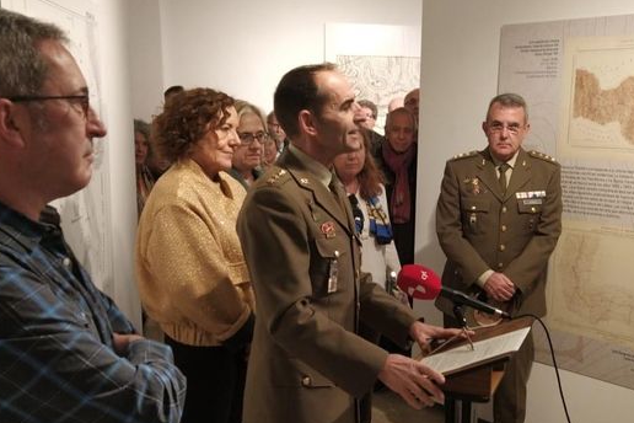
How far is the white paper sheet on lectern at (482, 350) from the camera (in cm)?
161.0
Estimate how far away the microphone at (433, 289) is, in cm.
199.8
